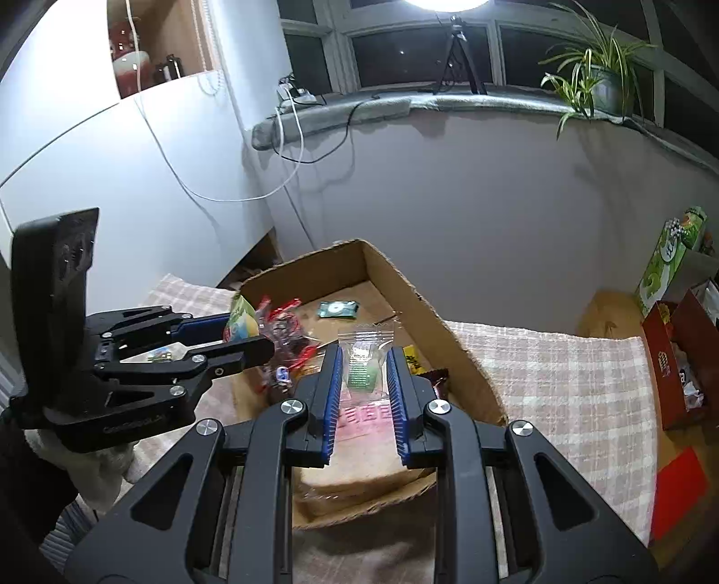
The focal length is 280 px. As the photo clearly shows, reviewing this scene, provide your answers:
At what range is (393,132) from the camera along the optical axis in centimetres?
51.7

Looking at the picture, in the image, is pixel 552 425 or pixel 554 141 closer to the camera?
pixel 552 425

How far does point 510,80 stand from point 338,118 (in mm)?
906

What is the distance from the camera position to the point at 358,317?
1.008 ft

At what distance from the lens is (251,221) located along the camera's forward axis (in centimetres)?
73.3

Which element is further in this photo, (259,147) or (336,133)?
(259,147)

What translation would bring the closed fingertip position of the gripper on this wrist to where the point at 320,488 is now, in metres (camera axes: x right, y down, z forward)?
(-0.030, 0.106, 0.024)

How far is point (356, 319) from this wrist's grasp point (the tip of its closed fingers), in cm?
17.6

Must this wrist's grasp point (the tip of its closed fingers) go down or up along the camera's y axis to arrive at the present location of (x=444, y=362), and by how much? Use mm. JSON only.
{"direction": "down", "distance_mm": 30}

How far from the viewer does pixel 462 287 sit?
2.342 feet

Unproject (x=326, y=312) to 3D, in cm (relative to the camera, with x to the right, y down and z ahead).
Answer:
(-4.1, 3.2, 31.5)

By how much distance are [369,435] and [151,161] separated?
615mm

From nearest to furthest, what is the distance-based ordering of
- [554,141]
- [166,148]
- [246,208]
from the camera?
[554,141] < [166,148] < [246,208]

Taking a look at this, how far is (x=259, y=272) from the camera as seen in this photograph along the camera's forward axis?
2.807 ft

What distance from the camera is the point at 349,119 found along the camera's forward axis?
20.58 inches

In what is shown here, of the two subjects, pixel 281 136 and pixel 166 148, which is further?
pixel 281 136

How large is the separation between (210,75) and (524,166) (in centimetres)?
76.4

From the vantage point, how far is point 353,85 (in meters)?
1.076

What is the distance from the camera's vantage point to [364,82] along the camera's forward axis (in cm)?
108.6

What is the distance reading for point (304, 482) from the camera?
156 millimetres

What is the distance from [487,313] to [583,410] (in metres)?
0.589

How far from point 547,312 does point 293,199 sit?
0.785m

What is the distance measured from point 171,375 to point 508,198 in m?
0.619

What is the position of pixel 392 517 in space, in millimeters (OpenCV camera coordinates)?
(23, 176, 154)

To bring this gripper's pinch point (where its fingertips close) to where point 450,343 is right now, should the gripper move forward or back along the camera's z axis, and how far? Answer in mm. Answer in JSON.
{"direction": "forward", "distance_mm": 75}

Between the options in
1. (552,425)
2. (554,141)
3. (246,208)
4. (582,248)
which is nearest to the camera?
(552,425)

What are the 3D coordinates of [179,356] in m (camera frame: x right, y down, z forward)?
(-0.250, 0.099, 0.312)
